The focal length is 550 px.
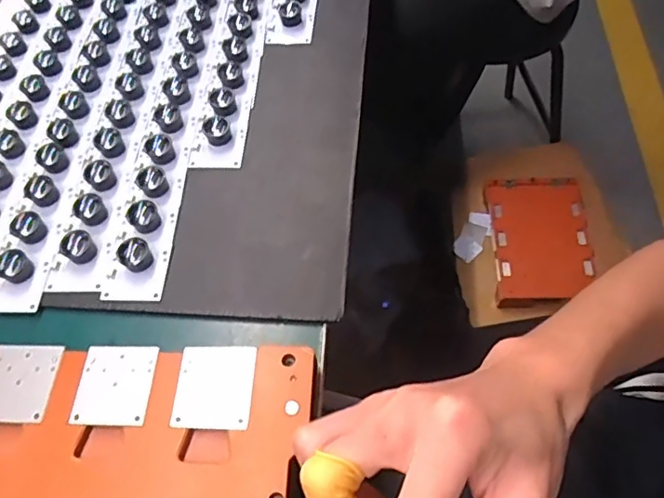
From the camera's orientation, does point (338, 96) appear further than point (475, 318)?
No

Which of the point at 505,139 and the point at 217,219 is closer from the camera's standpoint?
the point at 217,219

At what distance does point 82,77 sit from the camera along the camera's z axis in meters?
0.49

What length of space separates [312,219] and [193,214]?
0.09 meters

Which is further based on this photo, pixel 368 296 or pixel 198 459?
pixel 368 296

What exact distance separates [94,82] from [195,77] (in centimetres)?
9.2

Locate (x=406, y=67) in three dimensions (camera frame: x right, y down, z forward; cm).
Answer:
(14.3, -34.8, 105.8)

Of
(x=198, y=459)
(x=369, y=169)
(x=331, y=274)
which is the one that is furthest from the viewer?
(x=369, y=169)

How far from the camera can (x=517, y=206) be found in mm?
1005

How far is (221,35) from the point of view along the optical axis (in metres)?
0.52

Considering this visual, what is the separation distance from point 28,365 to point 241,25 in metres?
0.34

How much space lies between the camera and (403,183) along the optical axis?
1099 millimetres

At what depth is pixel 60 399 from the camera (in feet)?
1.07

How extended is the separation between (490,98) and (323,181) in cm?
117.0

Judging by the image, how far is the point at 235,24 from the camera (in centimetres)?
51.0

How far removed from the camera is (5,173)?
0.45m

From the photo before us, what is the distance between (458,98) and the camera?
1.09 m

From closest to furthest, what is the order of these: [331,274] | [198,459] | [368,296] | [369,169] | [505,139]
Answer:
1. [198,459]
2. [331,274]
3. [368,296]
4. [369,169]
5. [505,139]

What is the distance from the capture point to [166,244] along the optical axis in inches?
16.05

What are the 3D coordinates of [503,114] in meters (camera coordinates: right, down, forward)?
(0.425, -0.333, 1.370)

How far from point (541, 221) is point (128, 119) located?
758 millimetres

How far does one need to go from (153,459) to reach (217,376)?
5.5cm

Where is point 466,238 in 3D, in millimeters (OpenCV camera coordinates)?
(249, -20, 1025)
